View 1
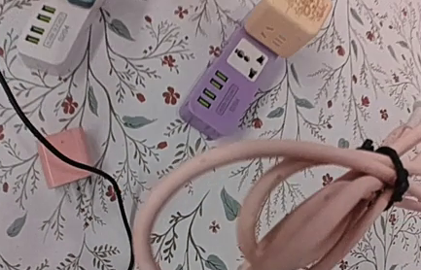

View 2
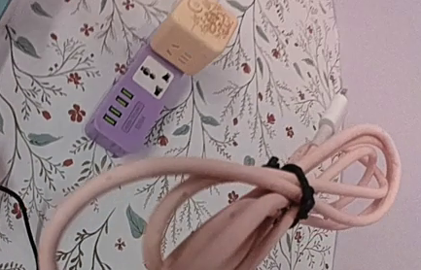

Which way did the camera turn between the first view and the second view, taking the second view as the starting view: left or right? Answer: left
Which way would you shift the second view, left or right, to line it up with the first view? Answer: right
